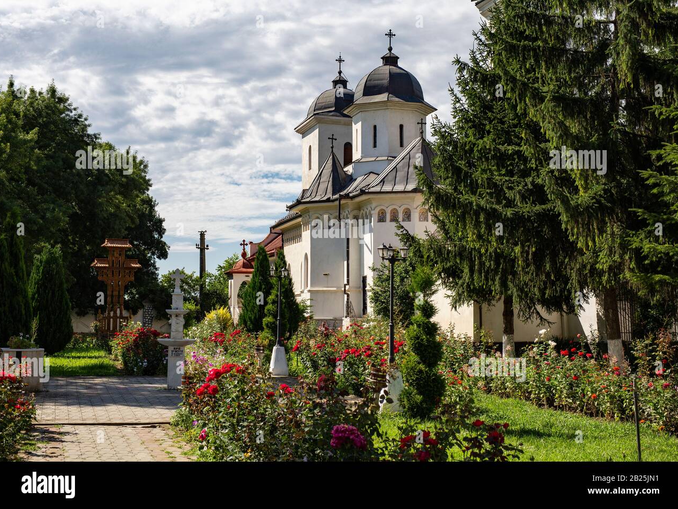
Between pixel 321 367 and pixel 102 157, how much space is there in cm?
2112

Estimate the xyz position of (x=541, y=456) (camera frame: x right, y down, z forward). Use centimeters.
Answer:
(225, 224, 683)

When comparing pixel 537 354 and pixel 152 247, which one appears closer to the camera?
pixel 537 354

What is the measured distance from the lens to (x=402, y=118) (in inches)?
1346

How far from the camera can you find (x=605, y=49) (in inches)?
444

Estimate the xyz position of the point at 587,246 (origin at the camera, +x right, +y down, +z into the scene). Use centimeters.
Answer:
(441, -15, 1092)

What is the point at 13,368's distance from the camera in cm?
1065

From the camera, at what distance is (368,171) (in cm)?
3375

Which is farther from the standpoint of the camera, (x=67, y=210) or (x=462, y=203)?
(x=67, y=210)

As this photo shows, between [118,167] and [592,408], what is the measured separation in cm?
2681

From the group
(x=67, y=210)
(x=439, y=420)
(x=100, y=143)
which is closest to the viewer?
(x=439, y=420)

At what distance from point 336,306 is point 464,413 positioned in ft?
76.1

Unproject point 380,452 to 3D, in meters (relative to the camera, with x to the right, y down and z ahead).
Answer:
(0.34, 1.63, 5.07)

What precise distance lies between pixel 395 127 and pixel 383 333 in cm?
2010

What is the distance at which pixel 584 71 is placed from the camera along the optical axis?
37.1 ft

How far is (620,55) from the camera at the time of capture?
10.3m

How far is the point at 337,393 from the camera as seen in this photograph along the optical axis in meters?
5.93

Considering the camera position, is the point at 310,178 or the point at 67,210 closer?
the point at 67,210

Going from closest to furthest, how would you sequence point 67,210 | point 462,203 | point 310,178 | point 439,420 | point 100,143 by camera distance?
point 439,420 → point 462,203 → point 67,210 → point 100,143 → point 310,178

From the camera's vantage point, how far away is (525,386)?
11047 mm

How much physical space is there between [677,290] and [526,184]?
333 centimetres

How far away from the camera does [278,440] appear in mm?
5536

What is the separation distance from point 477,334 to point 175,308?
8177mm
